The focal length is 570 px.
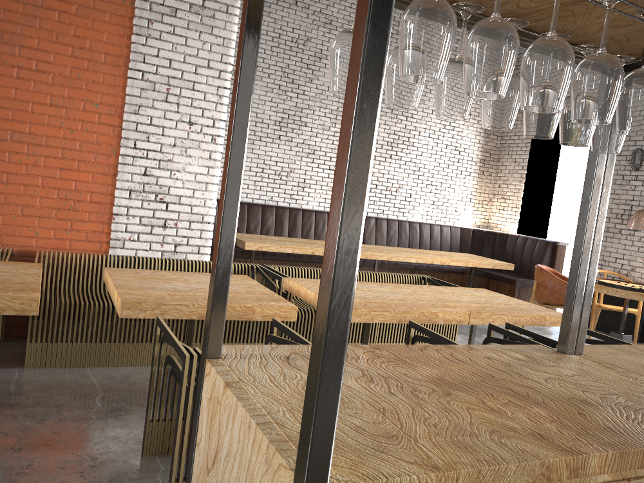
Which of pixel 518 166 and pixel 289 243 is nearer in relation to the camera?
pixel 289 243

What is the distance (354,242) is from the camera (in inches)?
31.1

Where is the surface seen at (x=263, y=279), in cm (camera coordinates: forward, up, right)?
(520, -35, -54)

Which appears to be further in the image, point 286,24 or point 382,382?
point 286,24

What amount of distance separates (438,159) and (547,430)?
30.8 feet

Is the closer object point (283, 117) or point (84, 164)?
point (84, 164)

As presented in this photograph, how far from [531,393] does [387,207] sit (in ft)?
28.2

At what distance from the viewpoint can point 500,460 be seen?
0.99 metres

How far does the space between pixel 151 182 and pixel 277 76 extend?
4.56 meters

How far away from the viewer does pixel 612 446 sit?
1120 mm

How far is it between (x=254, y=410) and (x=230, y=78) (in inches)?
167

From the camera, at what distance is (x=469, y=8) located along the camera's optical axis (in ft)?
4.45

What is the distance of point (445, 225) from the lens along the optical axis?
9959mm

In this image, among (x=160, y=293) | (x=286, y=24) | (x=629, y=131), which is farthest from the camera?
(x=286, y=24)

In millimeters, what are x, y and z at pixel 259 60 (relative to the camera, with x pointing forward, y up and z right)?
(8578, 2740, -949)

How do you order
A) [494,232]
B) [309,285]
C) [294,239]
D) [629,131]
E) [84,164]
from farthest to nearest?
[494,232] → [294,239] → [84,164] → [309,285] → [629,131]

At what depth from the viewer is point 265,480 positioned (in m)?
0.95

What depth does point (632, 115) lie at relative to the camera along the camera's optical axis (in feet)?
4.07

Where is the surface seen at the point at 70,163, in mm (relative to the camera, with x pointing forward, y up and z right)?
(4469, 613, -1969)

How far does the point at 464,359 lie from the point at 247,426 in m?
0.79

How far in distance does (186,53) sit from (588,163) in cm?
373

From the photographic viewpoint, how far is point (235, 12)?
482 cm

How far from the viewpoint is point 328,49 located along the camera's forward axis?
356 inches
